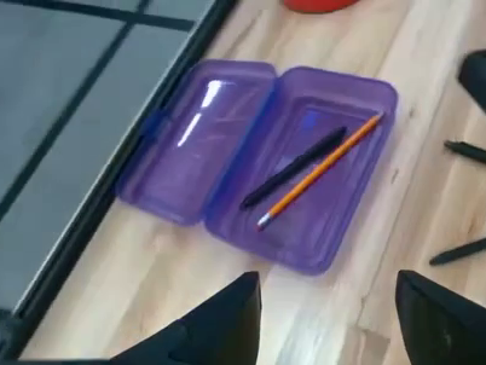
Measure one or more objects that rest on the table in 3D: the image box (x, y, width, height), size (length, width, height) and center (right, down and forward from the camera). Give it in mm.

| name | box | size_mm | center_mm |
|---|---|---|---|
| purple plastic pencil case | [117, 60, 281, 214] | [280, 217, 36] | [4, -41, 448] |

